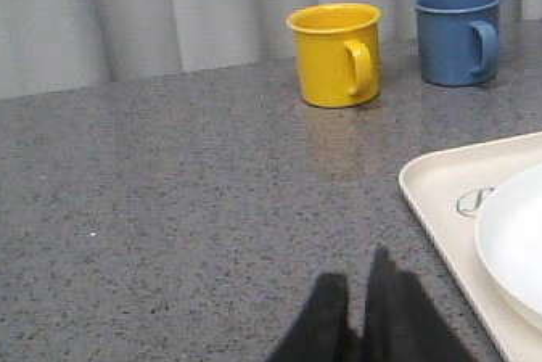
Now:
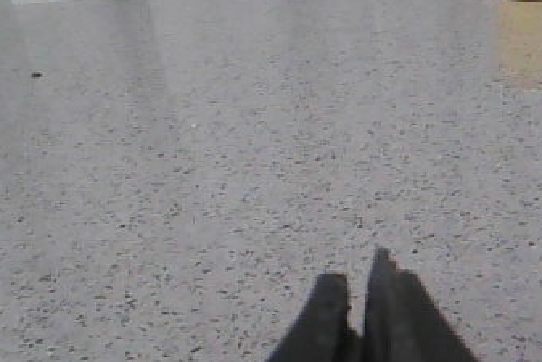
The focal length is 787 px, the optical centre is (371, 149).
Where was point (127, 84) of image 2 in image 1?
out of view
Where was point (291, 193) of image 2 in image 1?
[132, 354]
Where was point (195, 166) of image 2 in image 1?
[38, 329]
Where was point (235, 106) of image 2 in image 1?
[70, 253]
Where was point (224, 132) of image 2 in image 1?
[62, 285]
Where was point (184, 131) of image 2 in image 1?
[22, 287]
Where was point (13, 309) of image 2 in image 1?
out of view
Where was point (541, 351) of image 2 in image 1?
out of view
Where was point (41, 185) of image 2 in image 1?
out of view
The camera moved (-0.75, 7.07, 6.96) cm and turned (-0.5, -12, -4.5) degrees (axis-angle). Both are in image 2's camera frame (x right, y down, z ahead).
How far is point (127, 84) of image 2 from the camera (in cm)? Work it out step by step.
Match in image 1: out of view, so can't triangulate
Estimated depth ~ 48.3 cm
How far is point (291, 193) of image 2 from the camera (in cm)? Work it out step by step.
Match in image 1: (132, 354)
Lens distortion: small
Corrected for the turn = (132, 354) rotated by (0.5, 12, 4.5) degrees = (290, 326)
Disparity in y = 326 - 193 = 133 px
Pixels from centre = 326 - 149 = 177 px
Depth = (focal length * move down - pixels from centre * move ahead) / disparity = (787 * 7.07 - 177 * 6.96) / 133 = (5564.09 - 1231.92) / 133 = 4332.17 / 133 = 32.6 cm
